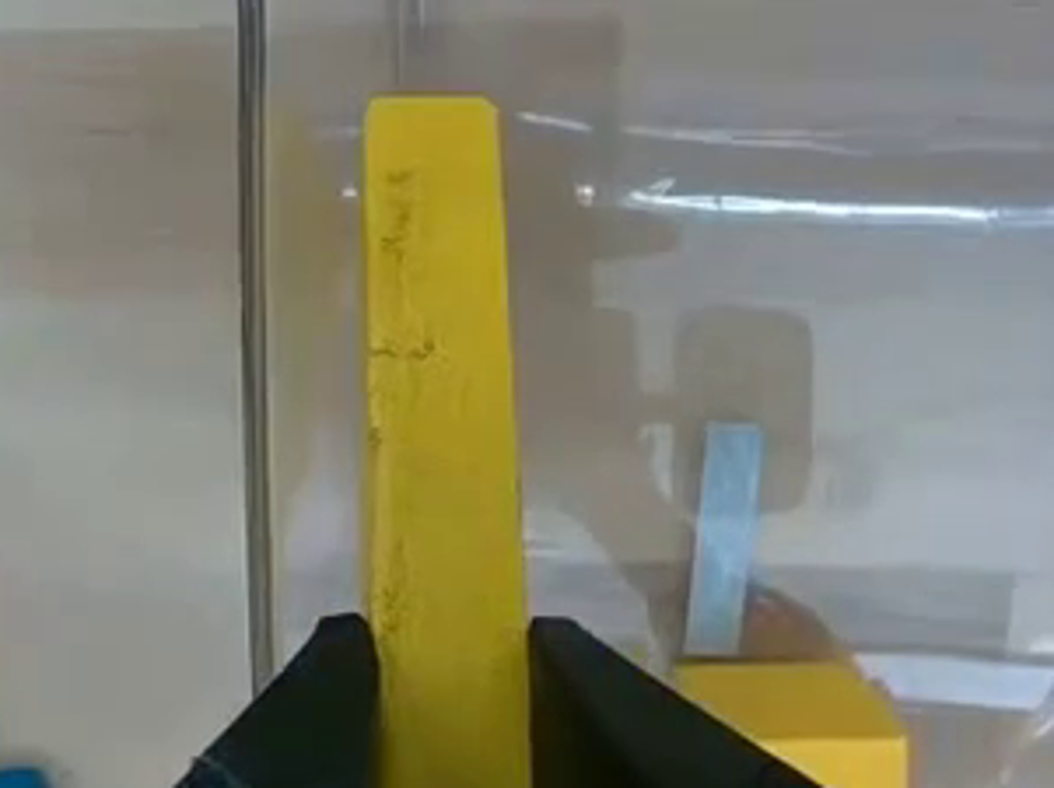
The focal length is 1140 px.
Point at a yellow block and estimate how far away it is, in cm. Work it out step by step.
Pixel: (442, 488)
Edges: (365, 463), (515, 455)
Size in pixels = sqrt((515 - 365)**2 + (463 - 455)**2) = 150 px
Actual size ~ 1.5 cm
Depth = focal length * actual size / size in pixels = 1140 * 1.5 / 150 = 11.4 cm
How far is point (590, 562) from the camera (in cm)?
19.6
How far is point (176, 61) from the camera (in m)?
0.186
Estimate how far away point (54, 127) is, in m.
0.190
